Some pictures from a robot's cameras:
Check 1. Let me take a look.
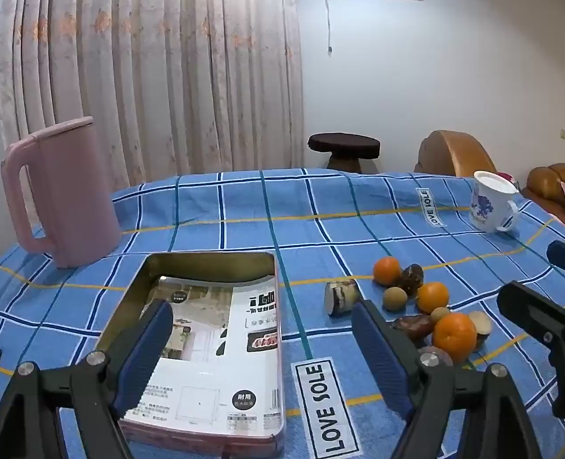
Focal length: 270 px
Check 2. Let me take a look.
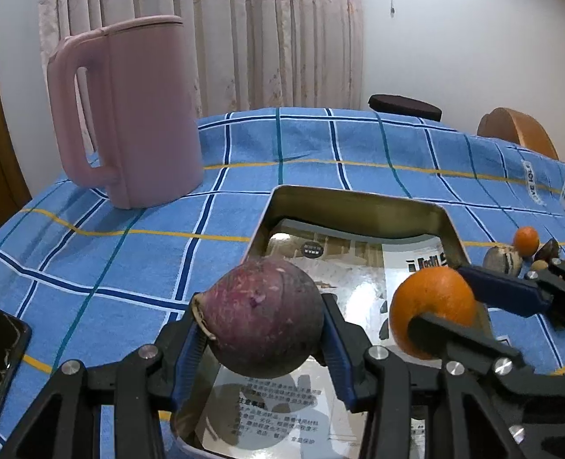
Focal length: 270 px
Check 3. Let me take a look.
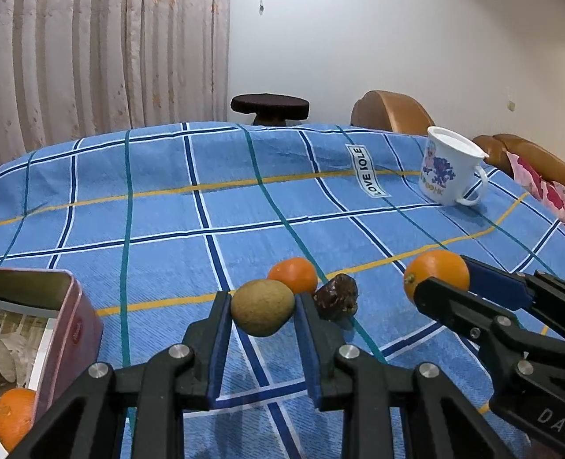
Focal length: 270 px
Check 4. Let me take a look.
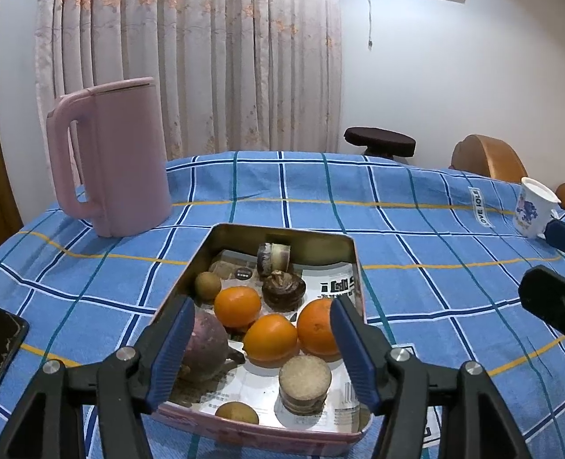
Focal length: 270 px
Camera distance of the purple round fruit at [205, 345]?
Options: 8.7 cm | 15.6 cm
15.6 cm
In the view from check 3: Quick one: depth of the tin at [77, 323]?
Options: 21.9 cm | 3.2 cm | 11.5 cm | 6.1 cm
11.5 cm
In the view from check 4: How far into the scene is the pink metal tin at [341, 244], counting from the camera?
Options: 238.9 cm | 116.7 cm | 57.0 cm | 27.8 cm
27.8 cm
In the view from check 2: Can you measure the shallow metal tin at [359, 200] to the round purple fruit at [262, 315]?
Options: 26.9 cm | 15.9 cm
15.9 cm
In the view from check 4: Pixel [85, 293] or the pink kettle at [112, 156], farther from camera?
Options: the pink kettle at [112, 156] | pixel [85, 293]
the pink kettle at [112, 156]
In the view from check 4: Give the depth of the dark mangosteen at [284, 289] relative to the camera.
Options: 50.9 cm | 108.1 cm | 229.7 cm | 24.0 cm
24.0 cm
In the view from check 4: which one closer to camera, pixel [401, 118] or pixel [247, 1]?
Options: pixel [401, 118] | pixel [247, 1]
pixel [247, 1]
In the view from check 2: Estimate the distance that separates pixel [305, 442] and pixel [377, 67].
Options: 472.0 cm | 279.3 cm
279.3 cm
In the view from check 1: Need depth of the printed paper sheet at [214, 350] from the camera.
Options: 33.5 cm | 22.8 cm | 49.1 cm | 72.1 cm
22.8 cm
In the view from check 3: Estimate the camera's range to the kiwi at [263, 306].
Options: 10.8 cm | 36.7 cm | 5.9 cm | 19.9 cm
10.8 cm
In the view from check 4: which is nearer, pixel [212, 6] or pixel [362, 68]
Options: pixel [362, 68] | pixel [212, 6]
pixel [212, 6]
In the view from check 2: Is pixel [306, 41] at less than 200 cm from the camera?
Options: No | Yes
Yes
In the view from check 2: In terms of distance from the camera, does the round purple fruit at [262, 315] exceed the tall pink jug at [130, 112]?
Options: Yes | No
No
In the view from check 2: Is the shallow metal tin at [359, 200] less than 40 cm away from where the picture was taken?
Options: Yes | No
Yes
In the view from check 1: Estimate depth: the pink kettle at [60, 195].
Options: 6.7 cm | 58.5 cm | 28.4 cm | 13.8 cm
28.4 cm
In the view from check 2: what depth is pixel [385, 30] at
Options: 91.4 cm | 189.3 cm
189.3 cm
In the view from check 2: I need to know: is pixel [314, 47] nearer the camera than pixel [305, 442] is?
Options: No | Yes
No
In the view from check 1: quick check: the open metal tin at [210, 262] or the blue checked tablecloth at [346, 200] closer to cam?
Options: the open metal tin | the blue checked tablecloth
the open metal tin
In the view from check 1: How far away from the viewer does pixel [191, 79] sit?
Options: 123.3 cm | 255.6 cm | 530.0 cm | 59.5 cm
123.3 cm
